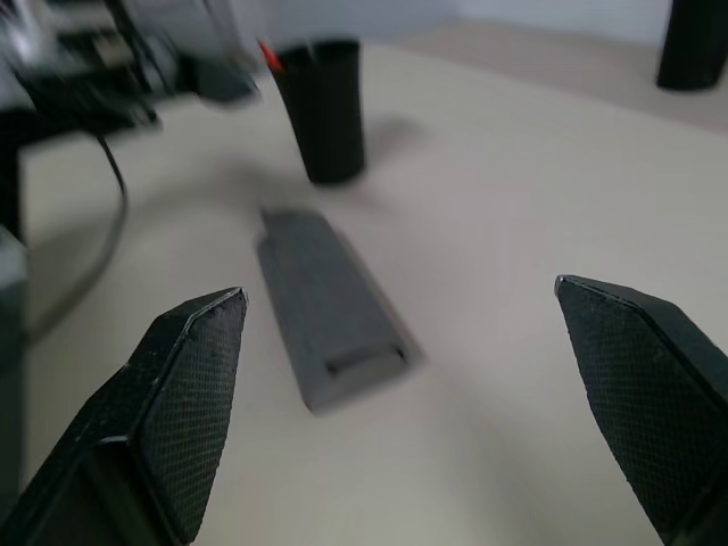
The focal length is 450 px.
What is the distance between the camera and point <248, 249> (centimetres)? 38.1
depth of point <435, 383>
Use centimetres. 25.6
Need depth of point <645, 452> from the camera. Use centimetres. 7.0
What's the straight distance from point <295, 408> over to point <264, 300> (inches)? 3.9
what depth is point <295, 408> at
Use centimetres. 26.0
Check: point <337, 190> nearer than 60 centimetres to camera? Yes
